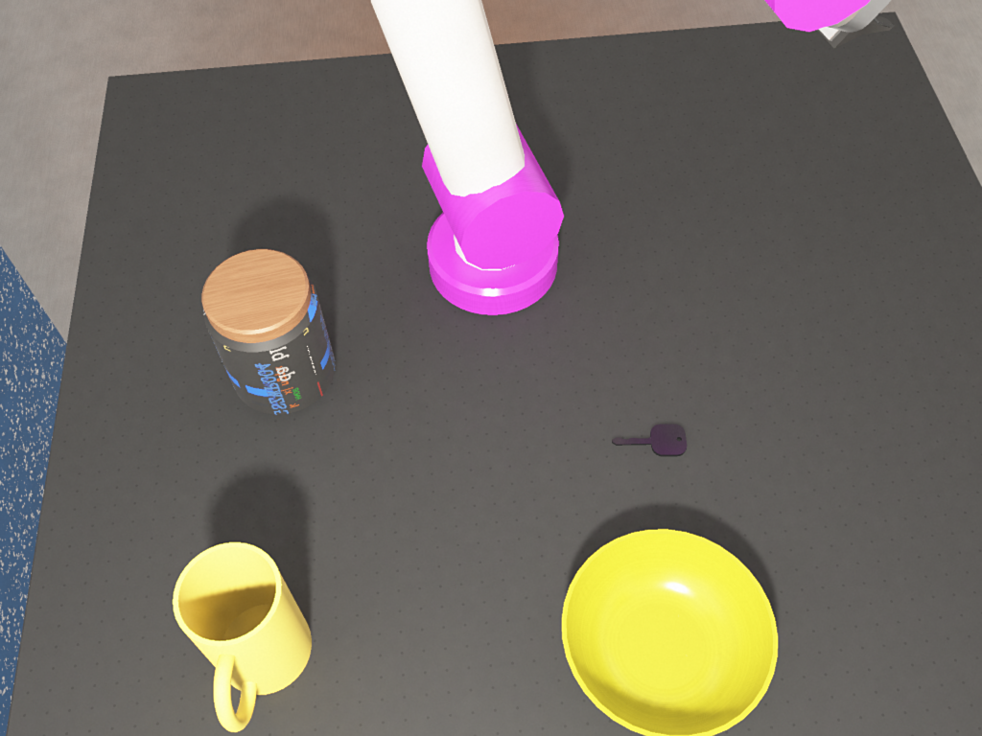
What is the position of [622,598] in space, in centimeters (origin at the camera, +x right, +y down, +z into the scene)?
(9.4, 16.5, 71.4)

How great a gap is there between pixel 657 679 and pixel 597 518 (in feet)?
0.415

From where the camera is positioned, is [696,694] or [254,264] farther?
[254,264]

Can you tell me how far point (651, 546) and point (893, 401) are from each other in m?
0.253

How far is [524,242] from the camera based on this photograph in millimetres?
799

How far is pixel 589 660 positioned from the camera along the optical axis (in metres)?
0.680

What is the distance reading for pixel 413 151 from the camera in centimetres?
96.6

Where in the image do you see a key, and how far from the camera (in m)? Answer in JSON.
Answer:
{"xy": [661, 440], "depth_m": 0.787}

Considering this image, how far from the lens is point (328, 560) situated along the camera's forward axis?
2.432 feet

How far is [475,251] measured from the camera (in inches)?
30.92

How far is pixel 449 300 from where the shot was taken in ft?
2.827

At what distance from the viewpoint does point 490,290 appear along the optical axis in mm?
831

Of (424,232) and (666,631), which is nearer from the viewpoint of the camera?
(666,631)

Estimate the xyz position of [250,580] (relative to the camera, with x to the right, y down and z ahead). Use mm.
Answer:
(-164, 145, 679)

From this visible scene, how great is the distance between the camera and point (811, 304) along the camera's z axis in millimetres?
859

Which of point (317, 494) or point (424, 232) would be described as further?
point (424, 232)

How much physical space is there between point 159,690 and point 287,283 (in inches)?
11.83

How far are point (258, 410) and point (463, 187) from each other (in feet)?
0.802

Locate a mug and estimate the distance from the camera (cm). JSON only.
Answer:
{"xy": [231, 610], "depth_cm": 70.3}
